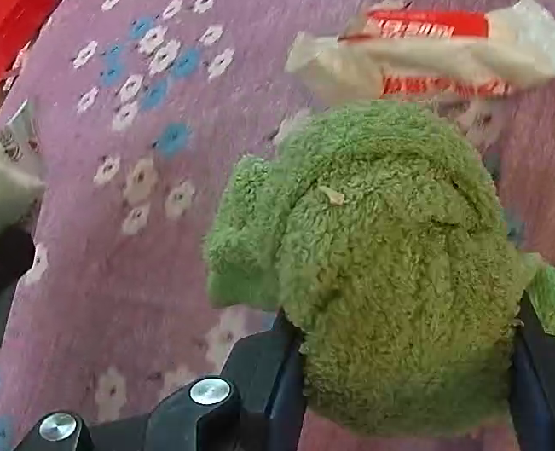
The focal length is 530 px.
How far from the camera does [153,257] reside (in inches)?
10.29

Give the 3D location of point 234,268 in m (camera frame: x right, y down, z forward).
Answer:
(-0.013, 0.013, 0.159)

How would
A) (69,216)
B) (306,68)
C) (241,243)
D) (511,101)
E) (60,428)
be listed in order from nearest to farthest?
(60,428) → (241,243) → (511,101) → (306,68) → (69,216)

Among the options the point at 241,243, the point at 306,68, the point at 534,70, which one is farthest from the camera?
the point at 306,68

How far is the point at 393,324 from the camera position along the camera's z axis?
0.311ft

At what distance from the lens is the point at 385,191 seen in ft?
0.34

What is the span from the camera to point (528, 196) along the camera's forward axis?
17.8 cm

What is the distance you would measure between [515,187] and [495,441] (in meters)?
0.09

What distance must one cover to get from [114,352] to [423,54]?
201mm

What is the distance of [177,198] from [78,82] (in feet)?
0.57

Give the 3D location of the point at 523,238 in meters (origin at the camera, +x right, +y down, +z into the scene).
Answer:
(0.087, 0.006, 0.172)

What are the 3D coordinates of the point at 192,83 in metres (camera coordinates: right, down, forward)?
(-0.053, -0.083, 0.305)

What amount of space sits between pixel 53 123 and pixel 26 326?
155 mm

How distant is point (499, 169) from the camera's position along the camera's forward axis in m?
0.19

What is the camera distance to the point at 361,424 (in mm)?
101

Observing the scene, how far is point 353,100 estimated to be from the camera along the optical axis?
22.0 cm

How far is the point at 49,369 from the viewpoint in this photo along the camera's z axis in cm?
26.8

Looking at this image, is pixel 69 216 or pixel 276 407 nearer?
pixel 276 407

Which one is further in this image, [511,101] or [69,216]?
[69,216]

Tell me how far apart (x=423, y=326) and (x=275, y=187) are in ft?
0.16

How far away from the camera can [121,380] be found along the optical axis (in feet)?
0.79

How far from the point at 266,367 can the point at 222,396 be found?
0.041 ft
